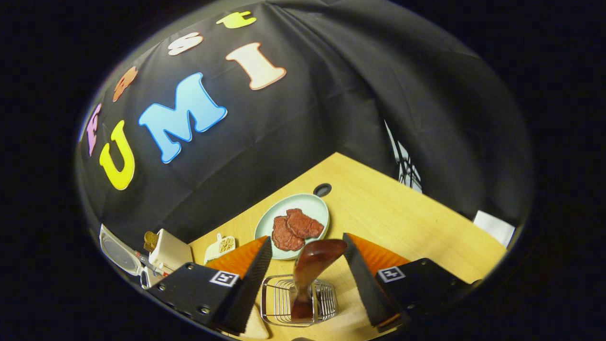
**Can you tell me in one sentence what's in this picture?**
A dark brown spoon-like utensil is at your gripper above a wire holder on a light wooden table, with a plate of reddish-brown food behind it and colourful letters on a black cloth.

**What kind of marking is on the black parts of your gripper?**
Black-and-white square markers

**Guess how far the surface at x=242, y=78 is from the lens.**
Approximately 0.49 m

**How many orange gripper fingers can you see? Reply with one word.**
Two

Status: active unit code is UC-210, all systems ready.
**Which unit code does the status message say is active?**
The active unit code is UC-210.

